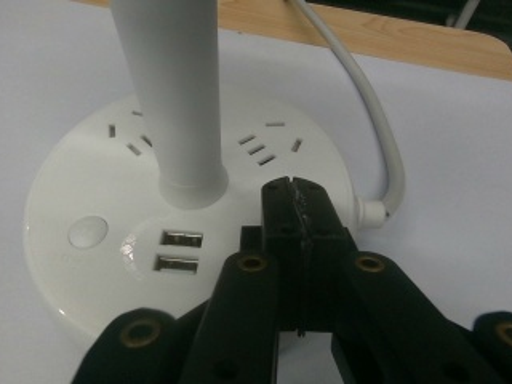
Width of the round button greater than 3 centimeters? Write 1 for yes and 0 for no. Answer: 0
